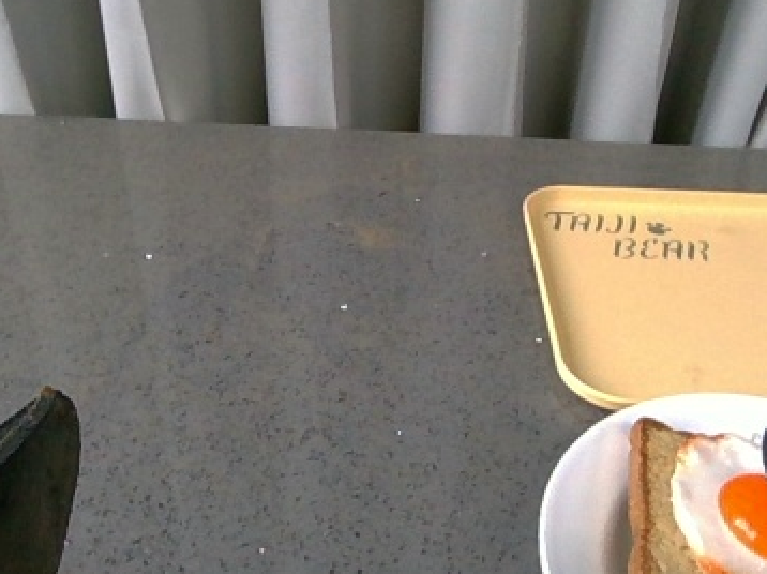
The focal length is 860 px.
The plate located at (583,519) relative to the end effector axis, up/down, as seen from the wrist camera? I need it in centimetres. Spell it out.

twenty-one centimetres down

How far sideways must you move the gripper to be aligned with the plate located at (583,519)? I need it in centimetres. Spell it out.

nine centimetres right

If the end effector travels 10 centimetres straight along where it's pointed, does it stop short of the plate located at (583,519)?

yes

